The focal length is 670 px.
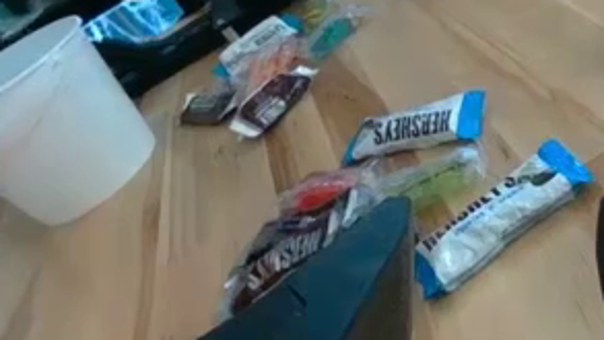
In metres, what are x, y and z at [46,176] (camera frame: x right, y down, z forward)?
(-0.191, 0.003, 0.568)

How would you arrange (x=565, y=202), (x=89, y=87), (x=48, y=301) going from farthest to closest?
(x=89, y=87) → (x=48, y=301) → (x=565, y=202)

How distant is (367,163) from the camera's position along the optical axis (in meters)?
0.40

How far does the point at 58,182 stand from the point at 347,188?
0.962 ft

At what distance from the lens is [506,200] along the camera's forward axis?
0.29 meters

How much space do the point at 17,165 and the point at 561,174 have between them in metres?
0.43

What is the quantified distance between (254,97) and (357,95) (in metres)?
0.10

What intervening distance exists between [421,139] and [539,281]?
128 mm

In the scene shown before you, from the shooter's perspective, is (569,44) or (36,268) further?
(36,268)

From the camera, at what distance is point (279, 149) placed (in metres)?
0.48

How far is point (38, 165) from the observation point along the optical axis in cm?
56.2

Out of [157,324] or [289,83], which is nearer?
[157,324]

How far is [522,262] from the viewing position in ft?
0.91

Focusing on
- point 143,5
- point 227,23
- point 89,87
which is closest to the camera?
point 89,87

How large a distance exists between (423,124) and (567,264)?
138 millimetres

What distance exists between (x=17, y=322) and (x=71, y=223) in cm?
10.2

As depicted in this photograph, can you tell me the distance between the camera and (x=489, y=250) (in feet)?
0.93

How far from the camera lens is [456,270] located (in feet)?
0.93

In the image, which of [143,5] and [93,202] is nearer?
[93,202]

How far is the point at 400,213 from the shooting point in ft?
0.32

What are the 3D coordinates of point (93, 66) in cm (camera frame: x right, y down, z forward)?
(-15.9, -8.3, 56.5)

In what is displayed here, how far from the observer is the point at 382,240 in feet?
0.29

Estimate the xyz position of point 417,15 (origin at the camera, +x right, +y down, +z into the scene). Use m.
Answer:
(0.092, -0.124, 0.522)
